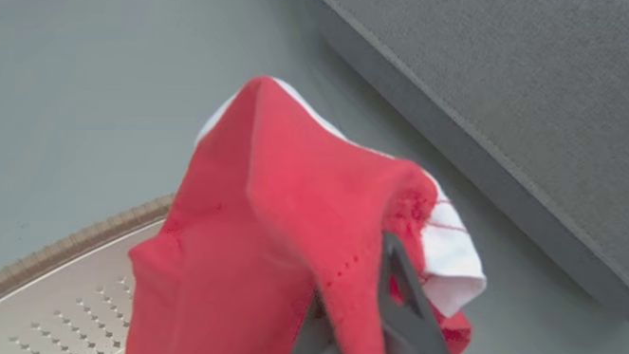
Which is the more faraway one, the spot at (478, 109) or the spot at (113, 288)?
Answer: The spot at (478, 109)
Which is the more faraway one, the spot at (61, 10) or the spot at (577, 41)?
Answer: The spot at (61, 10)
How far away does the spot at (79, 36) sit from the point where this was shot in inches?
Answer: ~21.0 in
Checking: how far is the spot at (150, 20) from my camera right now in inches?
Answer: ~22.1 in
